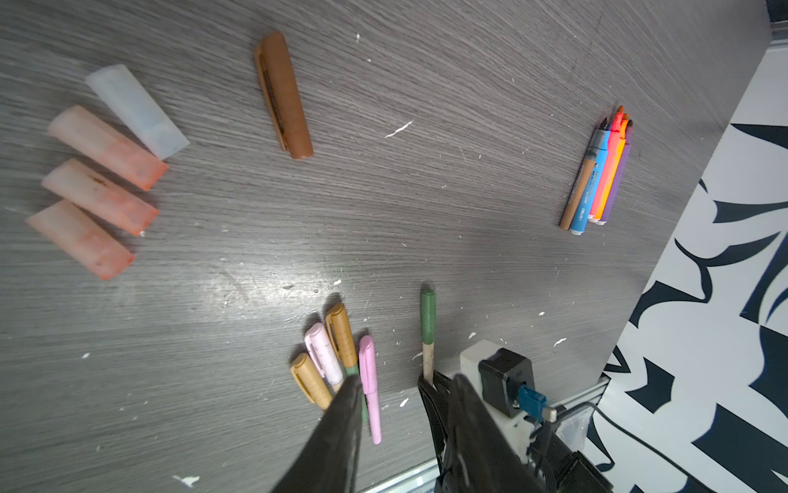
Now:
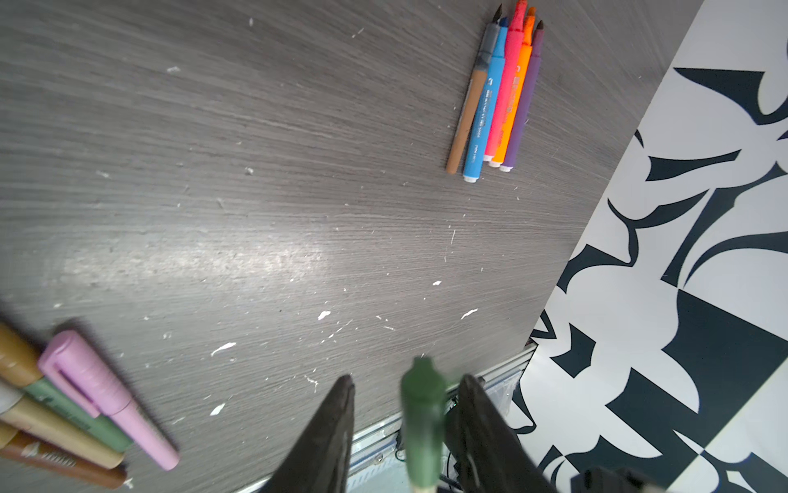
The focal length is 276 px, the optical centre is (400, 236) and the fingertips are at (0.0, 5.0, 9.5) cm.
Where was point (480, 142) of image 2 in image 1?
[586, 206]
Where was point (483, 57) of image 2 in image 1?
[593, 150]
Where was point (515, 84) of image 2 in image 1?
[613, 164]
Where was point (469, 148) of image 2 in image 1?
[578, 211]
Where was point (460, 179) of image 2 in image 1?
[568, 232]
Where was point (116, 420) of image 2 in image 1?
[368, 399]
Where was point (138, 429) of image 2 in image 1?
[374, 408]
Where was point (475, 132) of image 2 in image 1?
[583, 199]
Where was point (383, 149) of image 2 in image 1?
[525, 216]
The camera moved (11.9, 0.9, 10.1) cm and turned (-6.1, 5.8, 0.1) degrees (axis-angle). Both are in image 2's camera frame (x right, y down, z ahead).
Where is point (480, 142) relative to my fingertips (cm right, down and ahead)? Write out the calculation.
In image 1: (586, 206)
Lens distortion: small
With the camera's turn undone = (586, 206) rotated by (6.1, -5.8, -0.1) degrees = (550, 178)
Shift in x = 550 - 480 = 70 px
Pixels from centre = 550 - 400 = 150 px
Depth = (focal length · move right - pixels from centre · move ahead) / shift = (276 · 11.9 - 150 · 10.1) / 70 = (3284.4 - 1515) / 70 = 1769.4 / 70 = 25.3 cm
Right of the camera ≈ 7.3 cm
Down from the camera ≈ -8.1 cm
From the fingertips = (right, down, depth) - fingertips = (7.3, -8.1, 25.3) - (0.0, 5.0, 9.5) = (7.3, -13.1, 15.8) cm
Between the fingers? no
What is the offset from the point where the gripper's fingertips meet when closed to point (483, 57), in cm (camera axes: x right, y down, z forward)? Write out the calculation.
In image 1: (593, 150)
Lens distortion: small
With the camera's turn undone = (593, 150) rotated by (6.1, -5.8, -0.1) degrees = (560, 123)
Shift in x = 560 - 483 = 77 px
Pixels from centre = 560 - 400 = 160 px
Depth = (focal length · move right - pixels from centre · move ahead) / shift = (276 · 11.9 - 160 · 10.1) / 77 = (3284.4 - 1616) / 77 = 1668.4 / 77 = 21.7 cm
Right of the camera ≈ 6.4 cm
Down from the camera ≈ -13.3 cm
From the fingertips = (right, down, depth) - fingertips = (6.4, -13.3, 21.7) - (0.0, 5.0, 9.5) = (6.4, -18.3, 12.2) cm
Between the fingers? no
